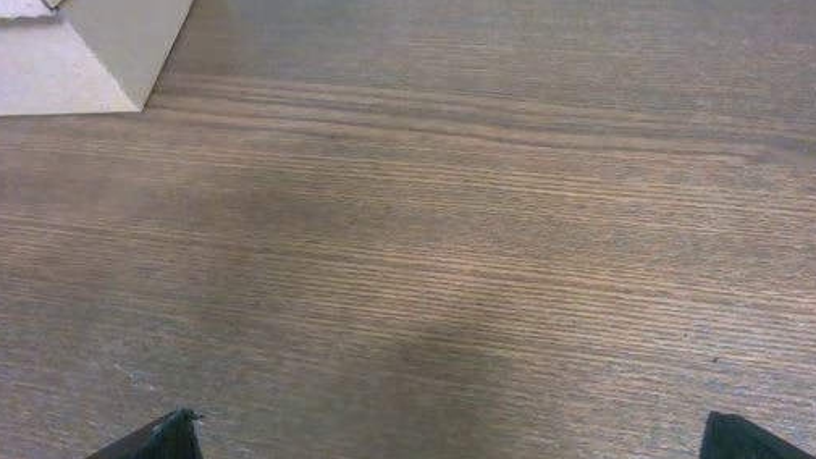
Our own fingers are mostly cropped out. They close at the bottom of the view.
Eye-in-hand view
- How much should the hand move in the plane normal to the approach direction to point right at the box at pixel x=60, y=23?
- left 0.177 metres, up 0.066 metres
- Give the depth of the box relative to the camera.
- 0.230 metres
